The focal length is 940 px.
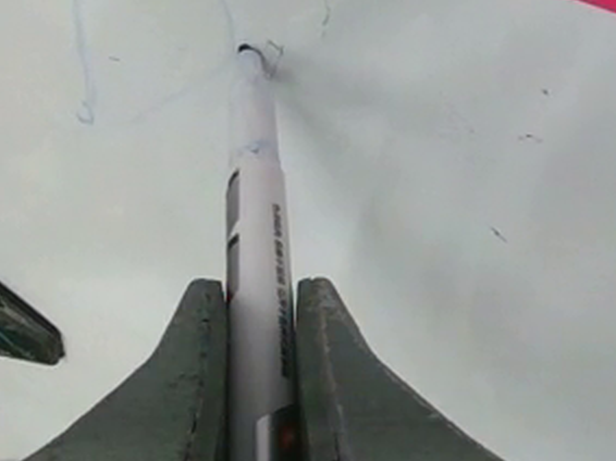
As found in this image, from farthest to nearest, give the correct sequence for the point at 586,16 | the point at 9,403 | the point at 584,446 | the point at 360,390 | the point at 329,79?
the point at 9,403
the point at 584,446
the point at 329,79
the point at 586,16
the point at 360,390

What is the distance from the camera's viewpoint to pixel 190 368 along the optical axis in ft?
0.341

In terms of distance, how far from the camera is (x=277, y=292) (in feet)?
0.422

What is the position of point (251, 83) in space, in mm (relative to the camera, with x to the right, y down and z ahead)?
(-10, -26, 168)

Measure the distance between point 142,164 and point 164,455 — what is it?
0.418 ft

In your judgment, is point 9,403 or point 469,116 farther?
point 9,403

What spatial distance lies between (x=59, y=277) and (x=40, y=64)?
0.069 meters

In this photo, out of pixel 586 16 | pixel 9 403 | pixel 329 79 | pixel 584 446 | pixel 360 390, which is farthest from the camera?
pixel 9 403

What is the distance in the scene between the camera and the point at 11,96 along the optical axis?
20.0cm

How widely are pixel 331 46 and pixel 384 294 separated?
0.061m

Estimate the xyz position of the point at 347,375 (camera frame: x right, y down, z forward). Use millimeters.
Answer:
(4, 16, 103)

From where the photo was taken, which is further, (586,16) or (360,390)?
(586,16)

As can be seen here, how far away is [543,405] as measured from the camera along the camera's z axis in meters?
0.212

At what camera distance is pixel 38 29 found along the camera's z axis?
18.5 centimetres

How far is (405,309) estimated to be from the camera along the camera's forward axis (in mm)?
205

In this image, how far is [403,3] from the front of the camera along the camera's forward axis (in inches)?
6.17

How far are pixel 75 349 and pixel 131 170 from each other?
78 millimetres

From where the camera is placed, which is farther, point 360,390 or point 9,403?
point 9,403

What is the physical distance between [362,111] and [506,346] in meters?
0.063

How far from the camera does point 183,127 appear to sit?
191mm

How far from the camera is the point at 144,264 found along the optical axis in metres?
0.225

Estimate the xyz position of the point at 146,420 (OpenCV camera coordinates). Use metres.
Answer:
(-0.016, 0.018, 0.091)
